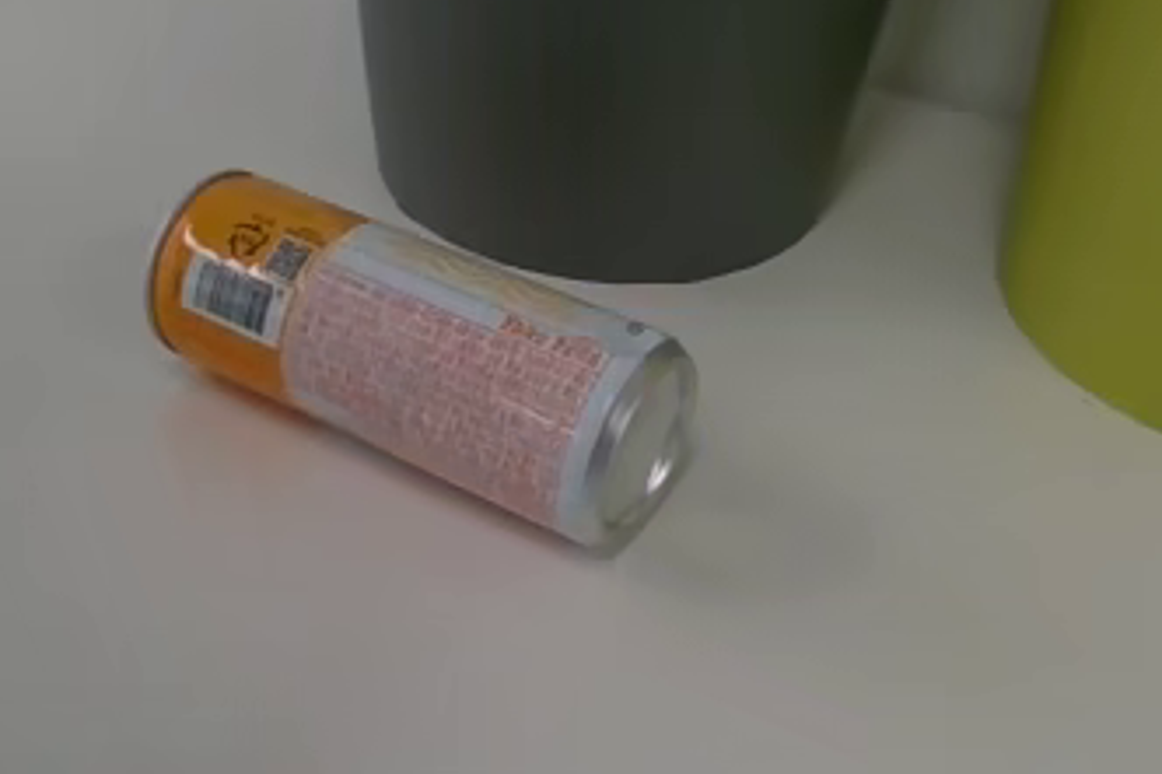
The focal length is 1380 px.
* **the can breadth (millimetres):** 50
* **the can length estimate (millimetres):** 143
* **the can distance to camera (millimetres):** 299
